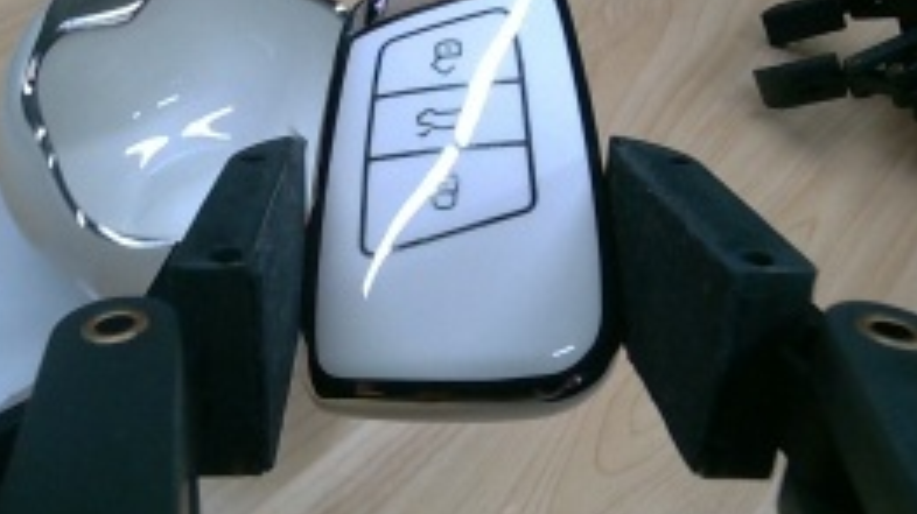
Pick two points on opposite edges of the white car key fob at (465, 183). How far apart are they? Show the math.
Real size ~ 4.3 cm
Endpoints: (320, 183), (600, 183)
Size in the image = 600 - 320 = 280 px
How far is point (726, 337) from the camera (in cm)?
7.1
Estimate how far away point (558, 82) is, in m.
0.125
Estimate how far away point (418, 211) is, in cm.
10.7
